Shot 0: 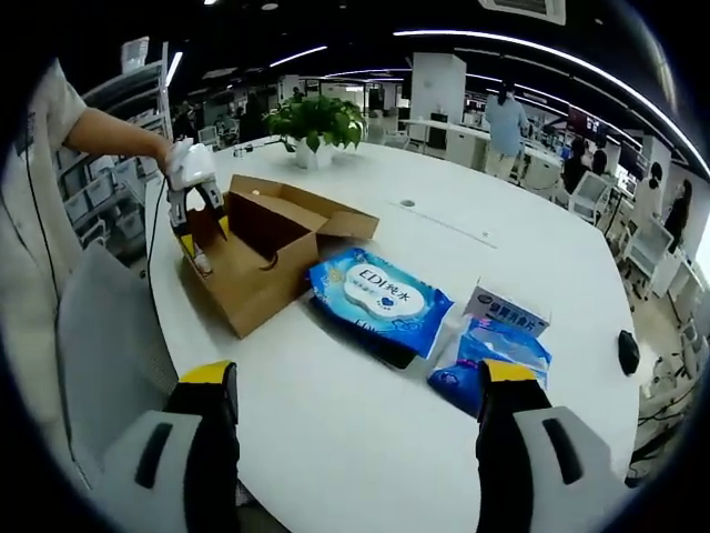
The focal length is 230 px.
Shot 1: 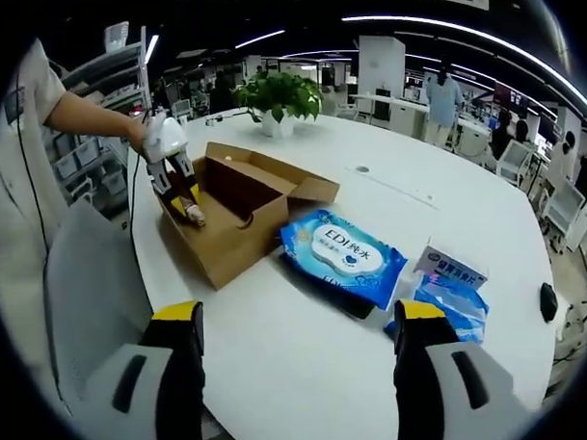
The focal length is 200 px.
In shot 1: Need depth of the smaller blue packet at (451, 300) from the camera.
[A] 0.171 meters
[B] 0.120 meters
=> [A]
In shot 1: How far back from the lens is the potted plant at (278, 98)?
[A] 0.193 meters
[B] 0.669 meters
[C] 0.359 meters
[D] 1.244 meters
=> [B]
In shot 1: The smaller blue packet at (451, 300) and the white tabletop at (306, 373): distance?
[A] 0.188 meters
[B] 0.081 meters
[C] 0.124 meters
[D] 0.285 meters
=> [A]
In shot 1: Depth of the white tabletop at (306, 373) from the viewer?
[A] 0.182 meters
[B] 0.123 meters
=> [A]
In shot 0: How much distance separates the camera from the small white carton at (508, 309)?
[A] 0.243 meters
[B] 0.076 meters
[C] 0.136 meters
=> [A]
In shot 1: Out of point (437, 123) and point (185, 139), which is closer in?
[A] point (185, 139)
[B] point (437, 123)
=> [A]
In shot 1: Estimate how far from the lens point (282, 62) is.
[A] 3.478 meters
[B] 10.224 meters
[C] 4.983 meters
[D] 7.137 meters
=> [C]
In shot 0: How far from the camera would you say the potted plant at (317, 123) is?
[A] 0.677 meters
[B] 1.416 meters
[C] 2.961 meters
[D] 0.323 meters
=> [A]
